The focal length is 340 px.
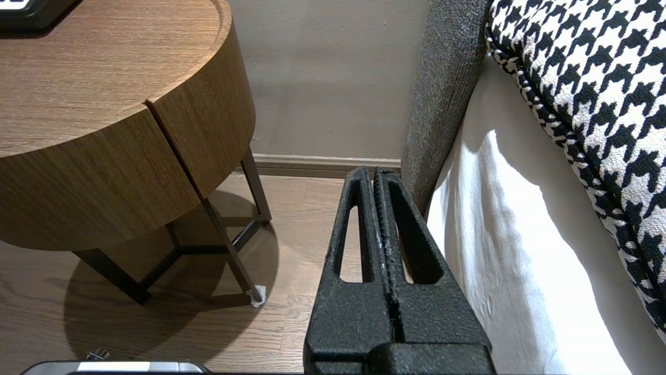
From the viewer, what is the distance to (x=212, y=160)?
38.6 centimetres

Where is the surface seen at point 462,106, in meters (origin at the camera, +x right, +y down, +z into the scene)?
(0.136, -0.086, 0.350)

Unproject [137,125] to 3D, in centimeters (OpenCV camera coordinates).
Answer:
(-17.7, -5.6, 29.7)

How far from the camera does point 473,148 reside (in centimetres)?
34.0

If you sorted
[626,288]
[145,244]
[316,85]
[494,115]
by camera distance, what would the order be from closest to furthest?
1. [626,288]
2. [494,115]
3. [316,85]
4. [145,244]

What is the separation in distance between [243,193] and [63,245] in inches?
25.65

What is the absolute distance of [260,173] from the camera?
1009 mm

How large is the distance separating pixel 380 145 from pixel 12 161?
64.5 cm

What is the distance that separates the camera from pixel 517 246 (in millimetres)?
260

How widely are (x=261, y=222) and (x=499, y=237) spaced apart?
2.354 feet

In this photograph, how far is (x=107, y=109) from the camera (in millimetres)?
297

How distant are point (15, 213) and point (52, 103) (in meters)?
0.106

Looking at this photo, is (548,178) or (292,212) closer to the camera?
(548,178)

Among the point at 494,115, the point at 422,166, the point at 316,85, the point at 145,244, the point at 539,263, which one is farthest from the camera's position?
the point at 145,244

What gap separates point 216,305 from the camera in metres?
0.786

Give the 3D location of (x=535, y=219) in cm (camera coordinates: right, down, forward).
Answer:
(15.3, 2.4, 25.1)

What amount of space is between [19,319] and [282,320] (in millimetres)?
620

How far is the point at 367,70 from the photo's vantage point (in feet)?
2.110

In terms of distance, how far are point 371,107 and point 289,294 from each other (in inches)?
18.75

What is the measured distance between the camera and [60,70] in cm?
34.9

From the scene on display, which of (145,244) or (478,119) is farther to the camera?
(145,244)

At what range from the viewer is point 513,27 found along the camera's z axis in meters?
0.257

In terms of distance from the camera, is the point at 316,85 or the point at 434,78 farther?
the point at 316,85
